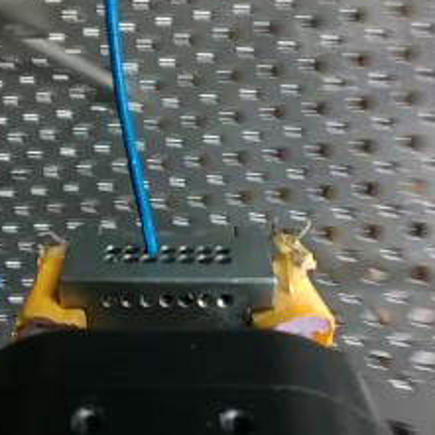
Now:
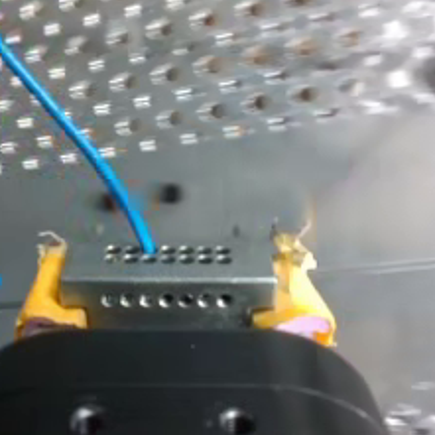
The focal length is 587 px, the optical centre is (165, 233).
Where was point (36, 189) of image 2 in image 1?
hidden
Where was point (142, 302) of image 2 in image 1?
moved
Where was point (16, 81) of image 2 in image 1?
hidden
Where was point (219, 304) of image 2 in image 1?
moved
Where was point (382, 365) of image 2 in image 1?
out of view
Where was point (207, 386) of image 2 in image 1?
on the gripper
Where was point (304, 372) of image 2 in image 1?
on the gripper
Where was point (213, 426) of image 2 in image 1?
on the gripper
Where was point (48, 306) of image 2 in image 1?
on the gripper
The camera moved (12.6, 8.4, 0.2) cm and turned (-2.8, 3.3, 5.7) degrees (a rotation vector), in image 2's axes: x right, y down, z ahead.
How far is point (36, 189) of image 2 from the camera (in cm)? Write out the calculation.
Same point in image 1: hidden, so can't triangulate
Depth ≈ 29.4 cm
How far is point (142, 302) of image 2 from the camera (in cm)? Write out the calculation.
Same point in image 1: it moved, so can't triangulate
Depth ≈ 11.8 cm
